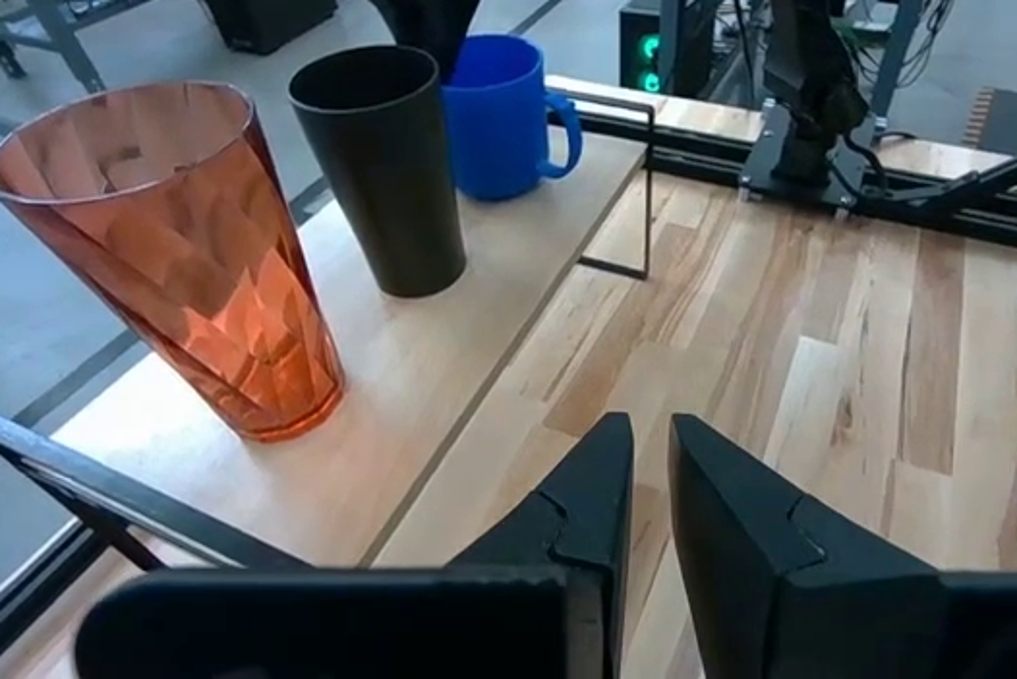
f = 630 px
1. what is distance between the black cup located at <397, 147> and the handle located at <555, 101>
14.4 cm
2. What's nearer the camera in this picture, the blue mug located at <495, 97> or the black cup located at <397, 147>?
The black cup
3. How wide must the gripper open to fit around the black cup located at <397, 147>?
6.3 cm
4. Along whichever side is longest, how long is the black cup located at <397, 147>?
14.1 cm
